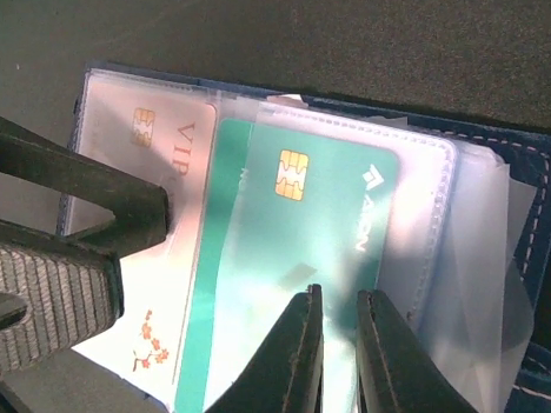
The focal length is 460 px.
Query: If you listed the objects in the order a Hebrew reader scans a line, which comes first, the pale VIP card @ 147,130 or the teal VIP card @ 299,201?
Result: The teal VIP card
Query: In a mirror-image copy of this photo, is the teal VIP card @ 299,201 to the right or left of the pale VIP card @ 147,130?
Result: Left
